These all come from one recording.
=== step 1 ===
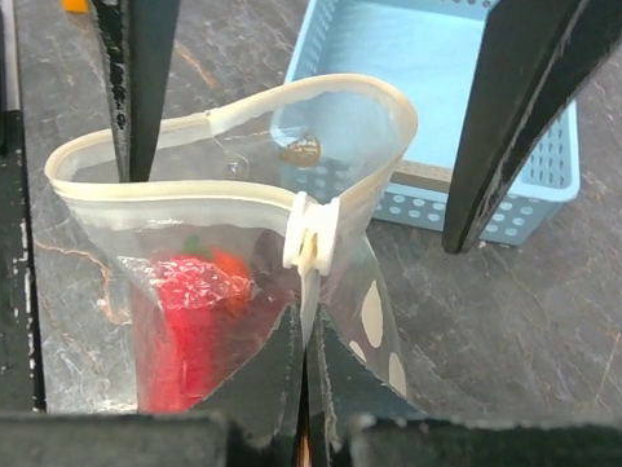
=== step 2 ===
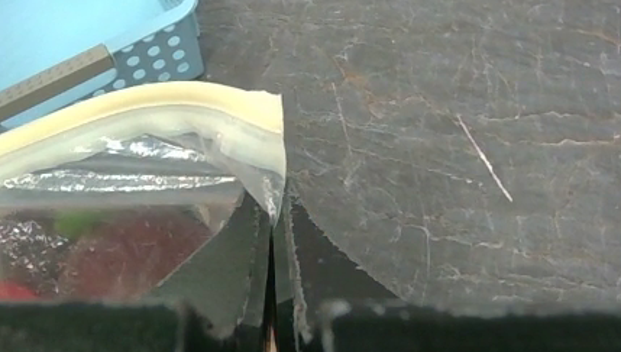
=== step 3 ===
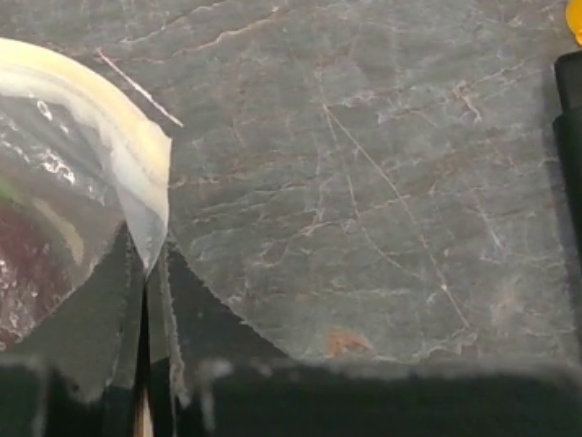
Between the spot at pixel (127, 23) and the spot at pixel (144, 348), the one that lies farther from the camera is the spot at pixel (127, 23).
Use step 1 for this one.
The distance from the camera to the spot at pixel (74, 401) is 35.8 centimetres.
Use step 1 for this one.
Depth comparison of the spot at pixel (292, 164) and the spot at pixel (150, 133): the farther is the spot at pixel (292, 164).
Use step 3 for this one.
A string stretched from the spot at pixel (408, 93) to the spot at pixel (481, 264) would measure 9.3 centimetres.
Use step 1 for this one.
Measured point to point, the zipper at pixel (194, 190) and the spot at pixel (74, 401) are 28.2 centimetres apart.
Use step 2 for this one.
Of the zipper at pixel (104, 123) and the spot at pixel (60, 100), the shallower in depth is the zipper at pixel (104, 123).
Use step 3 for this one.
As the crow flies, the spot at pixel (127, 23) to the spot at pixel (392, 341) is 21.8 centimetres.
